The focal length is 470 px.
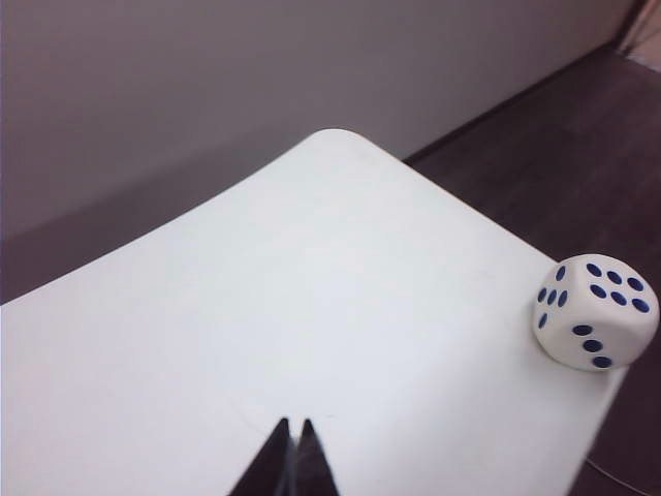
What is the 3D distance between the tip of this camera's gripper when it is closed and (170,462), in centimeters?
29.2

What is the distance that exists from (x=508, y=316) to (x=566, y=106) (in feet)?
6.761

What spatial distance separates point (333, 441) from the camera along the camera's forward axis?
0.366 m

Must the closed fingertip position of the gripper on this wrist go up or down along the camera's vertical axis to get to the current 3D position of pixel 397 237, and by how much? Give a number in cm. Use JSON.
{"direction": "up", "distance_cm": 5.2}

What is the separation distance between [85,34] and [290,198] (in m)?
0.358

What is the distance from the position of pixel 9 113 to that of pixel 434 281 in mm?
576

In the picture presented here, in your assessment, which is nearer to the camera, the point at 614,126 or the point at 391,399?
the point at 391,399

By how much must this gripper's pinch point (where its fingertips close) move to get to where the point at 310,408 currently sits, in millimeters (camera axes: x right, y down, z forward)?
(-14, 92, 288)

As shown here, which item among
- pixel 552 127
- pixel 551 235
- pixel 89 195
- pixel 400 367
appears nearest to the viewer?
pixel 400 367

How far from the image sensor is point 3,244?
2.358ft

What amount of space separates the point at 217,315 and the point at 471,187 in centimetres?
139.7

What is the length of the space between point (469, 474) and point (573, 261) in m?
0.213

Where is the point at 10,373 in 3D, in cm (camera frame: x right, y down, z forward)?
(-25.4, 9.6, 36.3)

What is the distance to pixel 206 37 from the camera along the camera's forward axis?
2.480 ft

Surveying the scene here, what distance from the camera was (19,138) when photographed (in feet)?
2.082

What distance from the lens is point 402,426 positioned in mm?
384

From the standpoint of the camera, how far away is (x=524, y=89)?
2.103m

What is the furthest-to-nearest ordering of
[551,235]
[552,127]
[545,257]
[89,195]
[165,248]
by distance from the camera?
[552,127]
[551,235]
[89,195]
[545,257]
[165,248]

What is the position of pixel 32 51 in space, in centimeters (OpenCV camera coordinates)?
(-37.9, -24.5, 57.9)

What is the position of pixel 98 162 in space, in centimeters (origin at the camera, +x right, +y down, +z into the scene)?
(-38.4, -13.8, 75.3)

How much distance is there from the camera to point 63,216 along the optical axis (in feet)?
2.519

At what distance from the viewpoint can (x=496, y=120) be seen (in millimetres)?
2010

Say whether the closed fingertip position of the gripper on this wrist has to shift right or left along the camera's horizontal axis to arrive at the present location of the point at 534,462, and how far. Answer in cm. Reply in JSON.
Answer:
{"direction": "right", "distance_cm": 16.7}

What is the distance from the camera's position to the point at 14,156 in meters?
0.645

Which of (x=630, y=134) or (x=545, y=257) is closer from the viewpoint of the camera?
(x=545, y=257)

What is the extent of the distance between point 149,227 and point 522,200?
4.124 ft

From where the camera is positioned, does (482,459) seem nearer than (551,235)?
Yes
